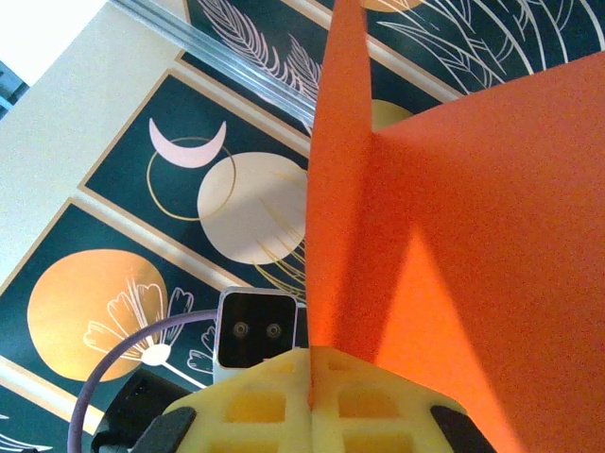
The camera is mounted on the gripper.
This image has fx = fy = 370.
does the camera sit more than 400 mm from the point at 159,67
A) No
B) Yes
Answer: B)
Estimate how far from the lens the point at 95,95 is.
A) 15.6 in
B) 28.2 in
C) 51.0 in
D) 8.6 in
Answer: B)
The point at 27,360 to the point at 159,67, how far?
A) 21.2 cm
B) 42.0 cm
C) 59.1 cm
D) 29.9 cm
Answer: C)
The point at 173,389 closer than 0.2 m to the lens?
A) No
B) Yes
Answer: A)
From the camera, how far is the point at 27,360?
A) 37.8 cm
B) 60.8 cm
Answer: B)
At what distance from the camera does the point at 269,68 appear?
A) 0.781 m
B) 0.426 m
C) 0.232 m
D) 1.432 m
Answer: A)
